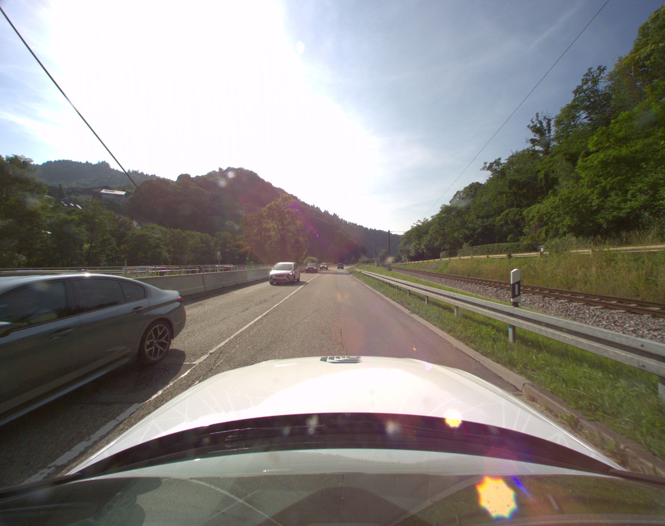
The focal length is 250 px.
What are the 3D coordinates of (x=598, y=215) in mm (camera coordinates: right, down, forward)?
(16250, -2796, 15449)

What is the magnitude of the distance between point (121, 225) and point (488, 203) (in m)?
98.7

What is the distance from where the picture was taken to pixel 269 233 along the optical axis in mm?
63527

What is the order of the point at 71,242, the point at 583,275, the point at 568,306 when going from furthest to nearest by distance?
1. the point at 71,242
2. the point at 583,275
3. the point at 568,306

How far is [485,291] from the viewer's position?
13.0 m

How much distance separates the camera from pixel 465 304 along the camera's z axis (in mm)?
5723

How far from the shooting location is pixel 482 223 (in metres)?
45.9

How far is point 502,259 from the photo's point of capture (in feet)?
73.5

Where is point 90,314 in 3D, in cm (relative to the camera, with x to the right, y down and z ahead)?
(-276, 58, 278)

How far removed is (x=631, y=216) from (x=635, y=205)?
826 mm

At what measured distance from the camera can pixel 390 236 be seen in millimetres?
48094

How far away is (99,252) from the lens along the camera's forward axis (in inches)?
2226

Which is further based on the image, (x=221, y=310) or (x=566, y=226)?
(x=566, y=226)

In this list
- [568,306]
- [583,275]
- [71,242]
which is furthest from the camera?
[71,242]

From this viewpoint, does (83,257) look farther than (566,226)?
Yes

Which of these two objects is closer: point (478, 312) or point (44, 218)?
point (478, 312)

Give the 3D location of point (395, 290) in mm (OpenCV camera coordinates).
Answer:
(2816, 1397, 11981)

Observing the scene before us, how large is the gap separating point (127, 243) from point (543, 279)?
3885 inches

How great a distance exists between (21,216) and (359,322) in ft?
214

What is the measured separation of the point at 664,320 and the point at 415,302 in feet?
18.6

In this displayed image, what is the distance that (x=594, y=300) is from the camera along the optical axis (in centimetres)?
803

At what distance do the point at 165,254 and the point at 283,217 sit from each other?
1818 inches

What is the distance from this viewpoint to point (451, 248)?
4681 cm
